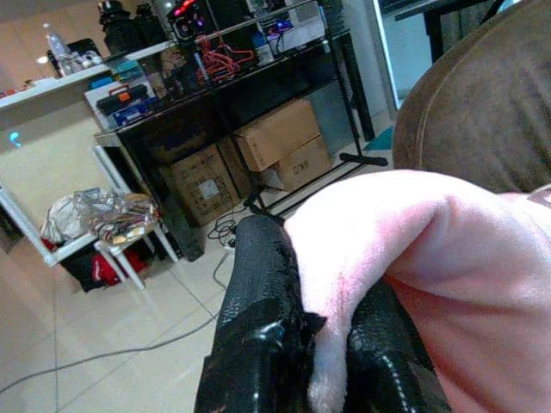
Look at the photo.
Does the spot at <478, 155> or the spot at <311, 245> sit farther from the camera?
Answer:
The spot at <478, 155> sits farther back.
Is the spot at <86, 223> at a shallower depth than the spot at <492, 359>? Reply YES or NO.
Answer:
NO
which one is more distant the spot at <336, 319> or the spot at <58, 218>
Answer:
That would be the spot at <58, 218>.
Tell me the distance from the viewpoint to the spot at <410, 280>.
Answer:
About 8.6 centimetres from the camera.
